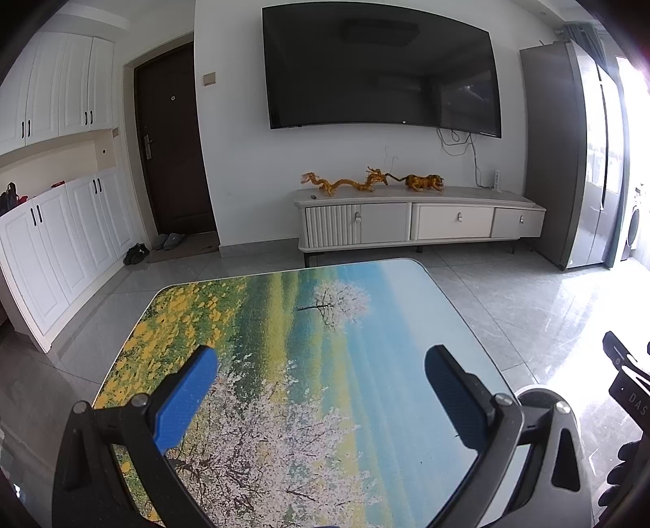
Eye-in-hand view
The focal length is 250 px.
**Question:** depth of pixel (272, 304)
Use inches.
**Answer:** 16.8

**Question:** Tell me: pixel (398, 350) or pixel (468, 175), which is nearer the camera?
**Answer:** pixel (398, 350)

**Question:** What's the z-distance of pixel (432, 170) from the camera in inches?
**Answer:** 57.4

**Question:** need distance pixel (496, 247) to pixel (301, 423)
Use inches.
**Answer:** 77.2

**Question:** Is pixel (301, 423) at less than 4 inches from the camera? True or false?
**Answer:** false

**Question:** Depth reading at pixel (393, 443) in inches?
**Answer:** 8.0

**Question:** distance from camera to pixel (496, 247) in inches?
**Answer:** 62.2

